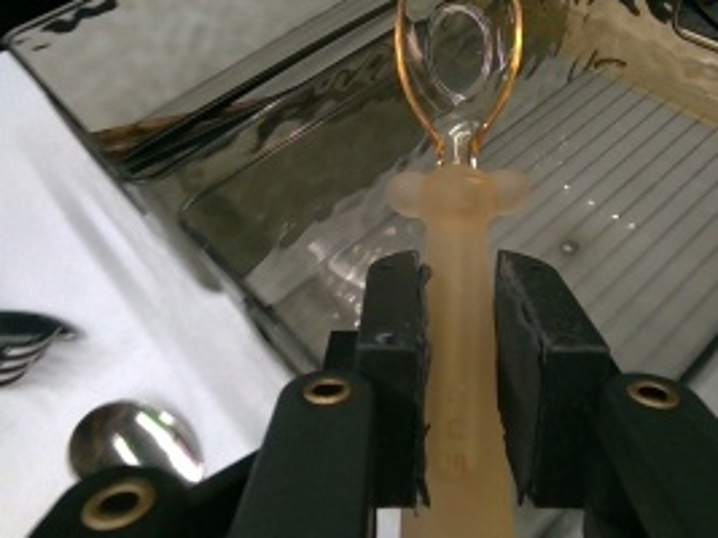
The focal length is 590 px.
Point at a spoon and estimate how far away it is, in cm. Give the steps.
Location: (130, 434)
Endpoints: (71, 437), (197, 444)
Span in the image = sqrt((197 - 71)**2 + (444 - 437)**2) = 126 px
Actual span ~ 4.5 cm
Depth = focal length * actual span / span in the image = 590 * 4.5 / 126 = 21.1 cm
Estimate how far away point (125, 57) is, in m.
0.331
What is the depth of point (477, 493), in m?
0.077
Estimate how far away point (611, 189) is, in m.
0.280
